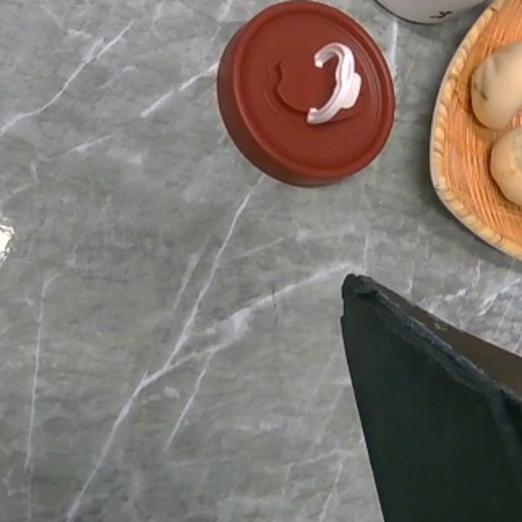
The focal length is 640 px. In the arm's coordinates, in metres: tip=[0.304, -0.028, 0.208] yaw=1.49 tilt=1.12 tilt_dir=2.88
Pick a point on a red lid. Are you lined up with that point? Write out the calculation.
Red lid: pixel (271, 77)
Going straight down, the gripper lands at: (45, 315)
Gap right in the image: about 0.123 m
Gap up in the image: about 0.142 m
Image right, in the arm's axes = (cos(yaw), sin(yaw)) = (cos(1.49), sin(1.49)) = (0.081, 0.997)
Image up, in the arm's axes = (-sin(yaw), cos(yaw)) = (-0.997, 0.081)
Move = gap right * image right + gap up * image up = 0.123 * (0.081, 0.997) + 0.142 * (-0.997, 0.081) = (-0.132, 0.134) m
Target = tip + move = (0.304, -0.028) + (-0.132, 0.134) = (0.172, 0.106) m
Length of the move = sqrt((-0.132)^2 + 0.134^2) = 0.188 m
Lined up (within 0.02 m)? 0.188 >= 0.02, so no
